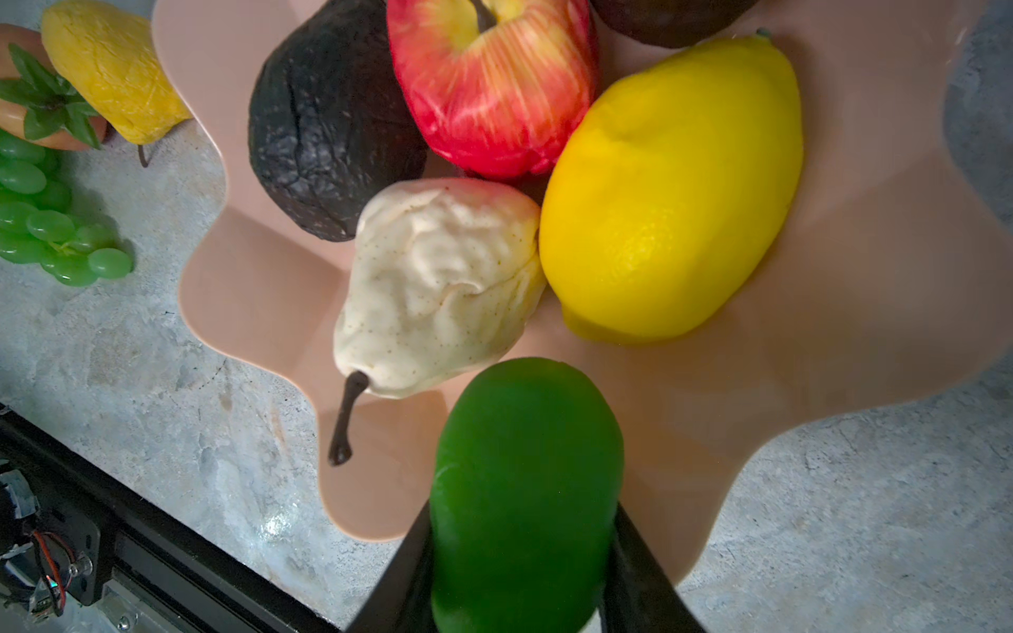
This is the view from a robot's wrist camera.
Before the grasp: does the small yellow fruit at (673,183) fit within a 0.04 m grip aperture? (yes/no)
no
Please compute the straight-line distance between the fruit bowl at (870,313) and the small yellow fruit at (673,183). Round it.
0.06 m
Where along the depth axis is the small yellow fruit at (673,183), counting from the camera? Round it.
0.08 m
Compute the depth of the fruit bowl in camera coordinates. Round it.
0.09 m
